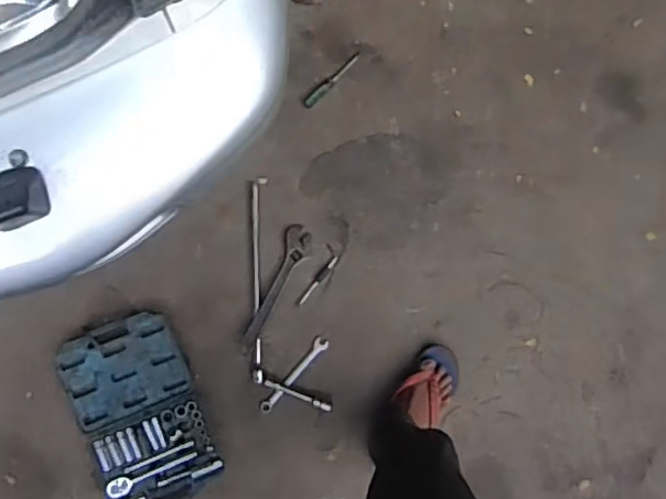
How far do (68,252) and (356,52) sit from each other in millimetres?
885

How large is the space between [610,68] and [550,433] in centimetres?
78.6

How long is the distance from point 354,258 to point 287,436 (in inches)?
15.19

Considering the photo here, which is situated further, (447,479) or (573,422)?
(573,422)

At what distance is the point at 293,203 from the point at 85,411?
0.58 metres

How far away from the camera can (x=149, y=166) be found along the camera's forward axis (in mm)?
773

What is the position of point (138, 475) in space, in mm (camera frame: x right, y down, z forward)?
(-378, 439, 1264)

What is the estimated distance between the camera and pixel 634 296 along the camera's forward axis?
4.693 feet

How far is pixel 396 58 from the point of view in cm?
143.8

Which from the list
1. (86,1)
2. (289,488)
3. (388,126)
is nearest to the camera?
(86,1)

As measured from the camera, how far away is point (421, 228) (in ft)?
4.58

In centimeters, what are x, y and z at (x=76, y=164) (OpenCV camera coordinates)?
(-27.9, -9.1, 72.2)

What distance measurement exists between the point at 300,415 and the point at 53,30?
90.6 cm

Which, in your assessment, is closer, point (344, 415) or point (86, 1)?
point (86, 1)

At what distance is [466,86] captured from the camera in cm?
144.7

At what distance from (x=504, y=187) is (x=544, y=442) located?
1.780 ft

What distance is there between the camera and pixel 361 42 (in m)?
1.43

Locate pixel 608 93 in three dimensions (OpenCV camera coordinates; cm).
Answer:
(58.7, -33.2, 145.5)

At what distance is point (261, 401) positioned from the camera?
1309 millimetres

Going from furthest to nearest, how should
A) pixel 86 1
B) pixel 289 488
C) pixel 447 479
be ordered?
pixel 289 488 → pixel 447 479 → pixel 86 1

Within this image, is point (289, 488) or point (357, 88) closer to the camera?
point (289, 488)

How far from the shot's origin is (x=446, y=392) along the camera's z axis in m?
1.35

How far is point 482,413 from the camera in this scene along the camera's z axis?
53.34 inches
